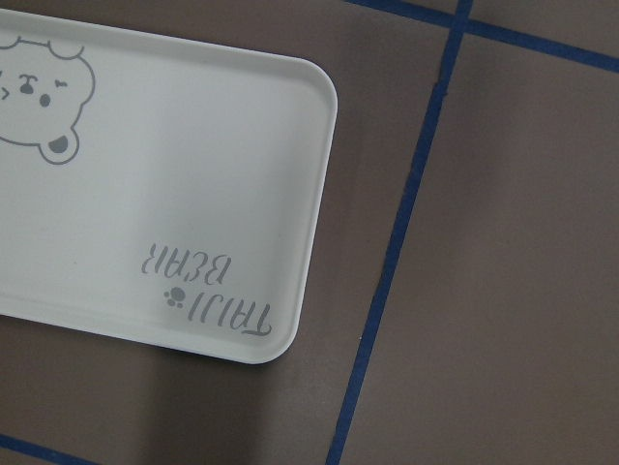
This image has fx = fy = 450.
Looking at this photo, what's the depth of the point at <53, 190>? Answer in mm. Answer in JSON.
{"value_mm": 338}
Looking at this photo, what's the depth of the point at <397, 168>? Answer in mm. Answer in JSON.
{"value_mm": 328}
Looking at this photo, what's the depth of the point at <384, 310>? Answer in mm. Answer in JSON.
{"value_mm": 332}
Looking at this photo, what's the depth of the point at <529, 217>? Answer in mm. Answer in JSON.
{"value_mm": 326}
